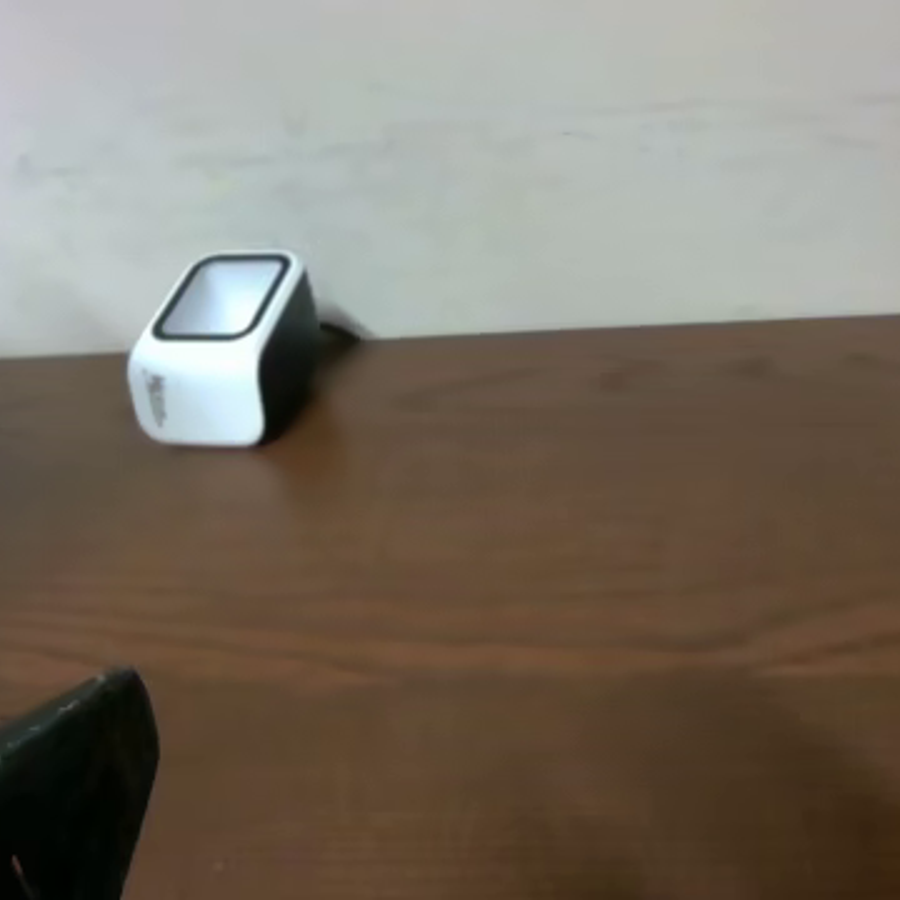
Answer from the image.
(1) Gripper needs to go left or right to reach the scanner?
Solution: left
(2) With 20 cm more along my pointing direction, would I still be short of the scanner?
Solution: yep
